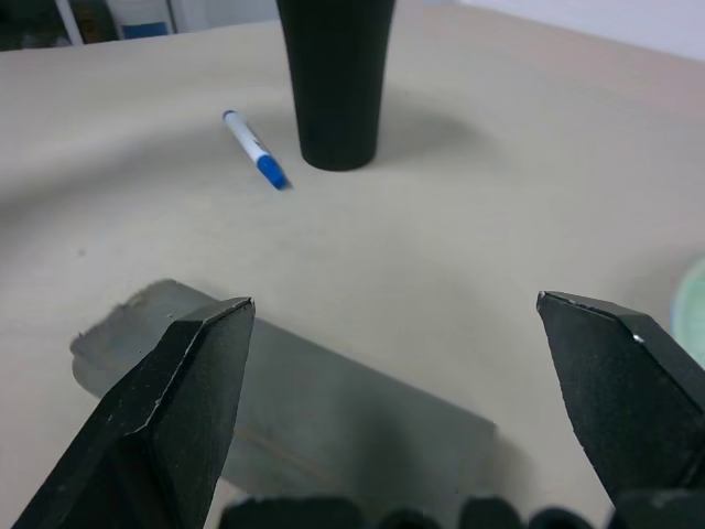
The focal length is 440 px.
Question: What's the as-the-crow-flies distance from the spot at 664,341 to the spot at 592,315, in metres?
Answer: It's about 0.013 metres.

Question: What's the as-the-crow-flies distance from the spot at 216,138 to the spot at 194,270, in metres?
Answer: It's about 0.161 metres.

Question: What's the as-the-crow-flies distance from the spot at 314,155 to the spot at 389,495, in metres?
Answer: It's about 0.236 metres.

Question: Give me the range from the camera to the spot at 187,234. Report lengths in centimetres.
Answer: Somewhere near 25.9 centimetres.

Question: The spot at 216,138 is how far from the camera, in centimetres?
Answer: Estimated at 35.4 centimetres.

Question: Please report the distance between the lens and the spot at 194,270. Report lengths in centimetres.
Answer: Somewhere near 23.5 centimetres.

